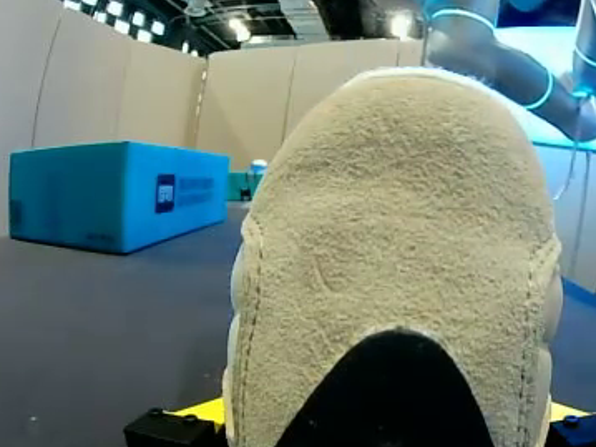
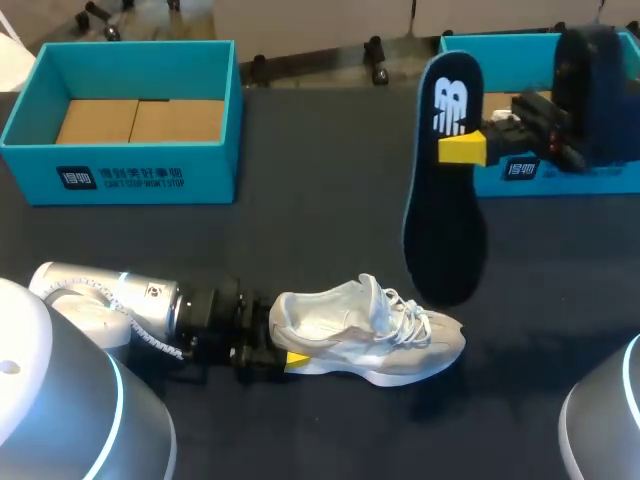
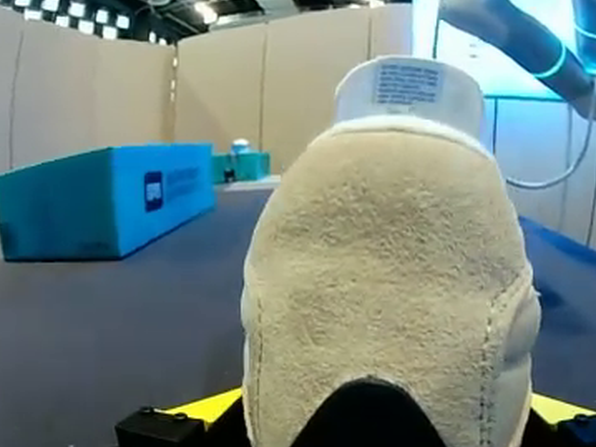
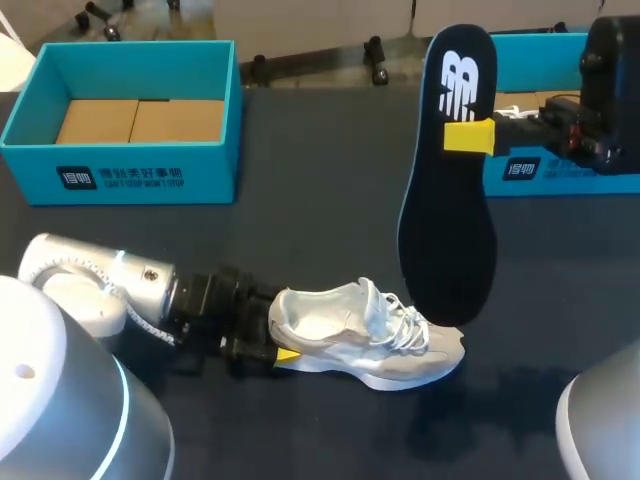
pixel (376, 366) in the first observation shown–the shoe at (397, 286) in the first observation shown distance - 1.9 cm
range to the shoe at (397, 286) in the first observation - 7.2 cm
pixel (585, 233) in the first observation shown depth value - 171.1 cm
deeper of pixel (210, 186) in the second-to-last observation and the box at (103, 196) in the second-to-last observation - Pixel (210, 186) in the second-to-last observation
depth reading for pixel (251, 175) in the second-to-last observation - 192.8 cm
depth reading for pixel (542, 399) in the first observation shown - 6.0 cm
